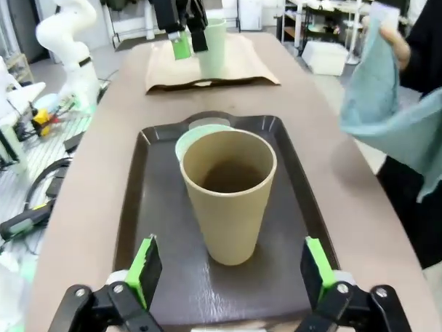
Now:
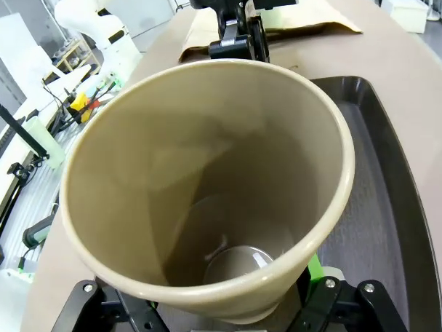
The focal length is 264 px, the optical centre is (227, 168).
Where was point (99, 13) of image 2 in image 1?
[73, 39]
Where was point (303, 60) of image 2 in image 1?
[238, 103]
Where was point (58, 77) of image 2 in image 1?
[15, 88]
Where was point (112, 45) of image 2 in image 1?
[79, 69]
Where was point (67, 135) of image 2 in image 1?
[27, 145]
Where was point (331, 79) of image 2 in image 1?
[257, 117]
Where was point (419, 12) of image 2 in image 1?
[338, 57]
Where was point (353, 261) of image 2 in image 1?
[273, 209]
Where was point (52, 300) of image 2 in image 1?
[67, 259]
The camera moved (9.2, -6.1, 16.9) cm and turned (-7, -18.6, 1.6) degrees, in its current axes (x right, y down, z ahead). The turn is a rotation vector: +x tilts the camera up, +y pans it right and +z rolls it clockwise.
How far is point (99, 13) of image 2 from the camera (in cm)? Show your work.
In image 1: (73, 39)
Lens distortion: too large to triangulate
Depth by eye ≈ 66.6 cm
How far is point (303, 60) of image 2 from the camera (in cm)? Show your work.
In image 1: (238, 103)
Lens distortion: too large to triangulate
Depth by eye ≈ 37.7 cm
